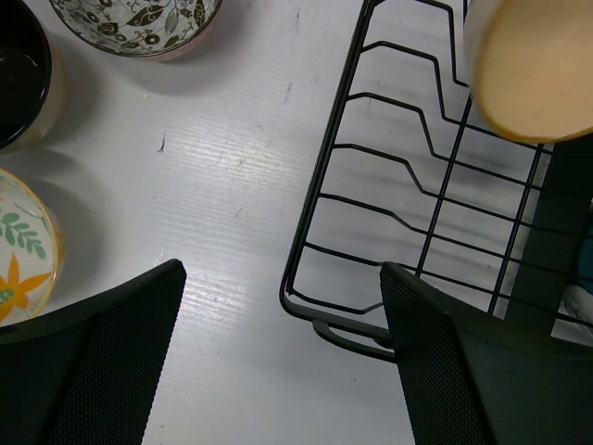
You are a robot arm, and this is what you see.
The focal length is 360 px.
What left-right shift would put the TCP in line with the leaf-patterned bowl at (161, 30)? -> 0.097 m left, approximately.
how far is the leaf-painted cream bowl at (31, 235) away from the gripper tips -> About 0.232 m.
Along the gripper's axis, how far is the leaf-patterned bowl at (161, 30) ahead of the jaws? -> 0.202 m forward.
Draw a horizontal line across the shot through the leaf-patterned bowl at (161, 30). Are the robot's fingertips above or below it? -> In the shot, the robot's fingertips are below the leaf-patterned bowl at (161, 30).
